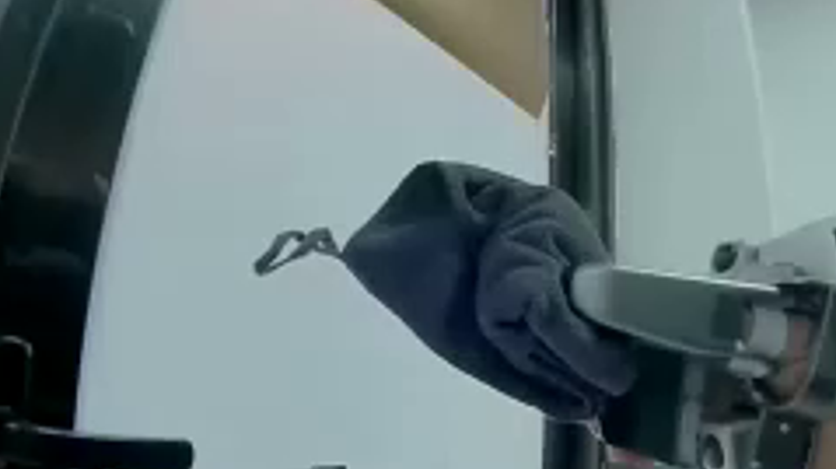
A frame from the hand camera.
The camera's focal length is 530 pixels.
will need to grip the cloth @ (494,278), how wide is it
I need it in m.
0.096 meters
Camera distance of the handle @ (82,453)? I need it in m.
0.247 meters
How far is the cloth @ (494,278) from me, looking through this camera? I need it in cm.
23.5 centimeters
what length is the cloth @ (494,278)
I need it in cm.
14.7 centimeters
